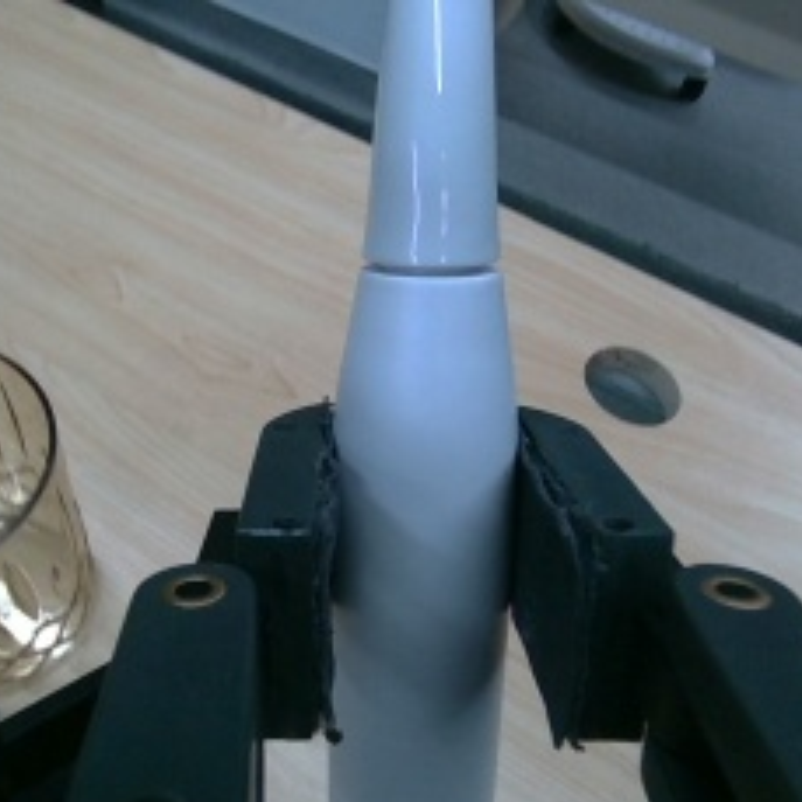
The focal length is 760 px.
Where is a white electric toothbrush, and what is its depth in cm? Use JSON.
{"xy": [429, 411], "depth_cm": 8.7}
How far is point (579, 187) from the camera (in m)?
1.47
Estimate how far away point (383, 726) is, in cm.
9.8
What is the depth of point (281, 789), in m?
0.25
